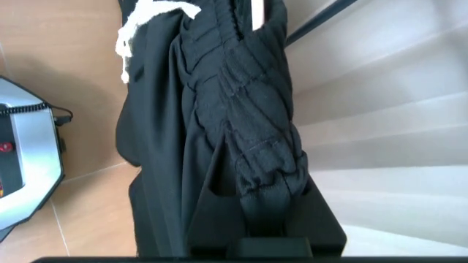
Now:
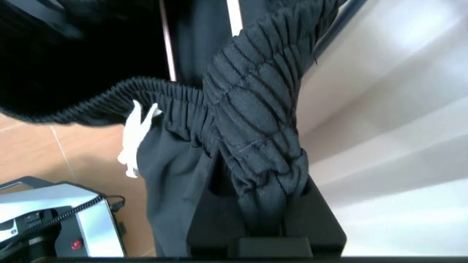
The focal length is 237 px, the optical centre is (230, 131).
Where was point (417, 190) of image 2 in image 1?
[349, 172]
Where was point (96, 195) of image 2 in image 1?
[41, 102]
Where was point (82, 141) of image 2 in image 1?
[29, 39]
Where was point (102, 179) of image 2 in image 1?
[46, 88]
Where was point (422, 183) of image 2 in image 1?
[355, 167]
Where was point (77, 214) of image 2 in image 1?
[13, 116]
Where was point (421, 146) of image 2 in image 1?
[367, 136]
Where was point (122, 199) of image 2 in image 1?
[69, 115]
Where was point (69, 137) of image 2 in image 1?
[10, 29]
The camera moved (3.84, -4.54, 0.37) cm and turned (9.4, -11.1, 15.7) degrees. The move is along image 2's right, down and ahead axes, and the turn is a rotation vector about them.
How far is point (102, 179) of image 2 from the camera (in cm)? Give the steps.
In image 1: (46, 88)
Lens distortion: small
Corrected for the turn = (46, 88) rotated by (-9.4, 11.1, -15.7) degrees = (111, 169)
Shift in y = 169 - 179 = -10 px
Pixels from centre = 169 - 131 = 38 px
Depth = (focal length * move down - pixels from centre * move ahead) / shift = (237 * (-4.54) - 38 * 0.37) / (-10) = (-1075.98 - 14.06) / (-10) = -1090.04 / (-10) = 109.0 cm
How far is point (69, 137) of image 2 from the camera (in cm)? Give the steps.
In image 1: (10, 29)
Lens distortion: small
Corrected for the turn = (10, 29) rotated by (-9.4, 11.1, -15.7) degrees = (78, 129)
Shift in x = 78 - 69 = 9 px, too small to triangulate
Estimated depth ~ 110.2 cm
